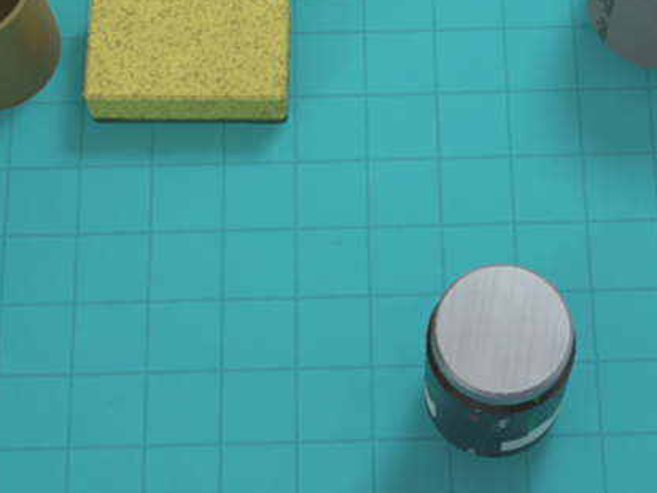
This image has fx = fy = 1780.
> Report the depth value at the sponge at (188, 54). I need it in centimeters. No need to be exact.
Approximately 97 cm
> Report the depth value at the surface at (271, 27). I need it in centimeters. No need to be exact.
Approximately 97 cm
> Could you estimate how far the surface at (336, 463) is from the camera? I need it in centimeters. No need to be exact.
Approximately 92 cm
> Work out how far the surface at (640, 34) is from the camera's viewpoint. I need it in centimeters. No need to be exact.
Approximately 96 cm
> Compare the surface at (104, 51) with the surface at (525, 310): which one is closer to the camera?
The surface at (525, 310)
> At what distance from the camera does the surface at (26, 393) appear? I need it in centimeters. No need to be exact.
Approximately 94 cm
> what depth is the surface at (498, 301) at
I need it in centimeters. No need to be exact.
Approximately 83 cm
